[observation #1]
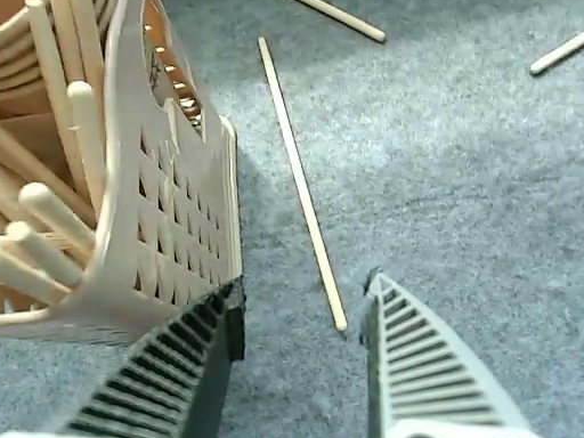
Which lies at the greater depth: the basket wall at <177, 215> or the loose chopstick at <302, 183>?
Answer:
the loose chopstick
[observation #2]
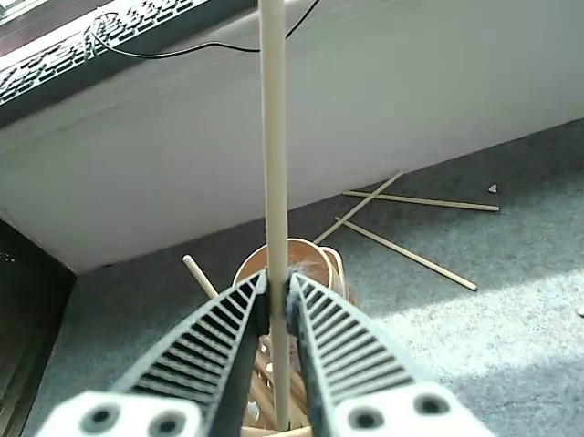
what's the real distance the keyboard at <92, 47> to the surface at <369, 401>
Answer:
16.4 inches
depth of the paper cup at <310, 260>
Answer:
12.0 inches
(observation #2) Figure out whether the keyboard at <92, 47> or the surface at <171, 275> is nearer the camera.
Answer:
the keyboard at <92, 47>
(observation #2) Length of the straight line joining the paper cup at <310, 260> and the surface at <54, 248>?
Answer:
19.1 inches
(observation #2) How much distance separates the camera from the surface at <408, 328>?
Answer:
16.3 inches
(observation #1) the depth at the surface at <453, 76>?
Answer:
12.0 inches
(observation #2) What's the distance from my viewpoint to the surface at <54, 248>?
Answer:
24.4 inches
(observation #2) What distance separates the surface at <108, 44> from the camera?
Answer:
14.7 inches
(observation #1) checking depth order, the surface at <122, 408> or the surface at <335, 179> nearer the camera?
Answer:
the surface at <122, 408>
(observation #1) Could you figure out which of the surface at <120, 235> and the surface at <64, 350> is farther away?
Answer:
the surface at <64, 350>
